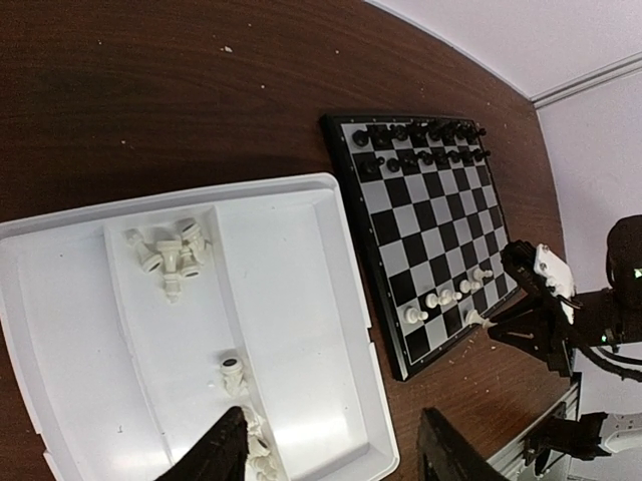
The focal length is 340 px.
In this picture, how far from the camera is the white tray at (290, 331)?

28.0 centimetres

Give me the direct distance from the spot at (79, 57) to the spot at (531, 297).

50.0 centimetres

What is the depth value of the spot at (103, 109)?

21.9 centimetres

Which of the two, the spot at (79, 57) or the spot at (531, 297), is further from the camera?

the spot at (531, 297)

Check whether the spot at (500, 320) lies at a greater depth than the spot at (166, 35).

yes

